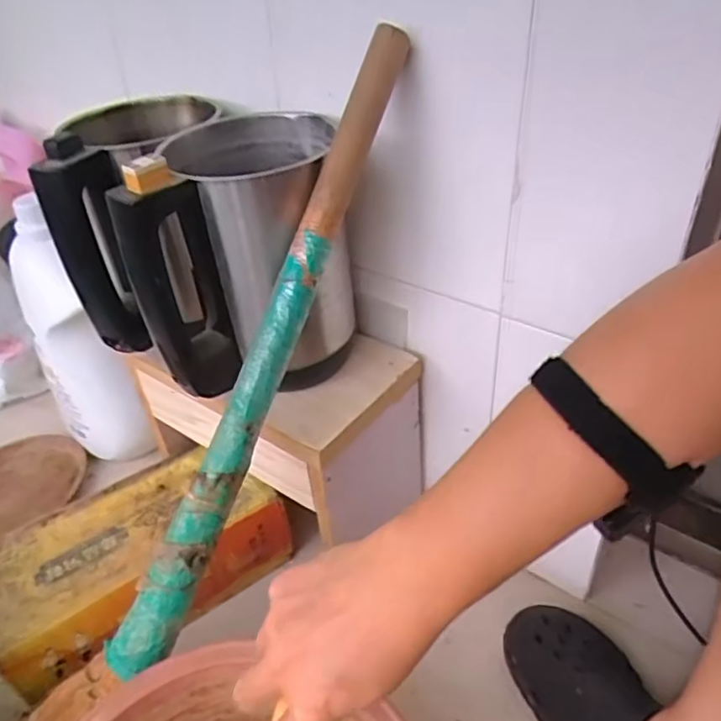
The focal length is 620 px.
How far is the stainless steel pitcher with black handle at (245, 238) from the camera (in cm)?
56.7
